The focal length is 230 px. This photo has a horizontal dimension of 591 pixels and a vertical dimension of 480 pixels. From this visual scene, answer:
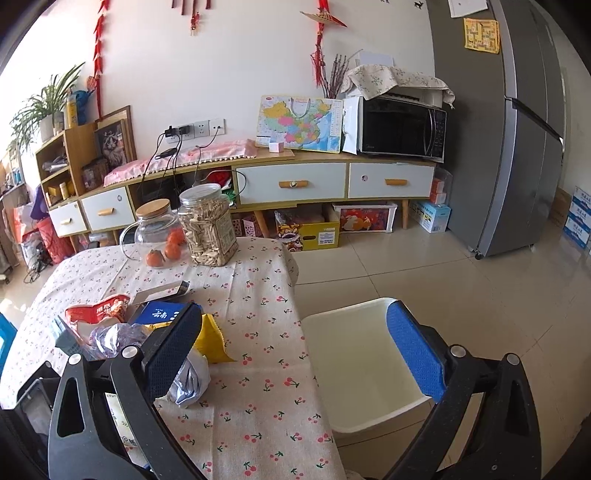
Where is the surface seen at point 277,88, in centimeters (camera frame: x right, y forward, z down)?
(-8.9, 95.4, -76.1)

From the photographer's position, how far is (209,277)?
414mm

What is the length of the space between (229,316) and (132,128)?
1280mm

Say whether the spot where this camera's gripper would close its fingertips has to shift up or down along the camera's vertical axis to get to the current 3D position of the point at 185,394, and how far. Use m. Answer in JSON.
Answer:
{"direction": "down", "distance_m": 0.123}

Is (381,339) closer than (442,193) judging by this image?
Yes

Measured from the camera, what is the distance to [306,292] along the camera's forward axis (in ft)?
2.657

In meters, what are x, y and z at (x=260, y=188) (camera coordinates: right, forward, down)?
(-0.151, 0.945, -0.223)

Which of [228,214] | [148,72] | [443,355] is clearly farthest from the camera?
[148,72]

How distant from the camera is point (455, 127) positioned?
879mm

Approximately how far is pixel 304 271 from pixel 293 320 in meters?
0.579

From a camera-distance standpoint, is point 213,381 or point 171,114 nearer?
point 213,381

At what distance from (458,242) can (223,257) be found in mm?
1201

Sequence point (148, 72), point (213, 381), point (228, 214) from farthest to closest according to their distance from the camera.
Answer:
1. point (148, 72)
2. point (228, 214)
3. point (213, 381)

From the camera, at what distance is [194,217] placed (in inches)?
15.53

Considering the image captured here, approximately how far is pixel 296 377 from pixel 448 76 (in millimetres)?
1468

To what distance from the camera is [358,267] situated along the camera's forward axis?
917mm

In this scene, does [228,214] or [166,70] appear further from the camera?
[166,70]

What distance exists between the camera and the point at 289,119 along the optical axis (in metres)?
1.001

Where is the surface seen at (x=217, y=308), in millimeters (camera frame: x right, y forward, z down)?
(-129, 347, 111)

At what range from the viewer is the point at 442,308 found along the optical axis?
688 millimetres

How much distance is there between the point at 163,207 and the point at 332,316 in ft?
1.317

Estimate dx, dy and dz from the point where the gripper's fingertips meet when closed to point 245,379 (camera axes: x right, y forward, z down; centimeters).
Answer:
(-6.4, 11.3, 13.7)

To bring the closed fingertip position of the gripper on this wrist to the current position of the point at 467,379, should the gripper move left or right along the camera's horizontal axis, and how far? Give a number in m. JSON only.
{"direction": "right", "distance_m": 0.053}

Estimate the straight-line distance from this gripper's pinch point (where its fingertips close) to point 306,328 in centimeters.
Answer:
29.5

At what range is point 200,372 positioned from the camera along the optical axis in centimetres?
19.2

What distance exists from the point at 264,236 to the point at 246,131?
1.804 ft

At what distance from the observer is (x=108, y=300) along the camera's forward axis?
0.307 m
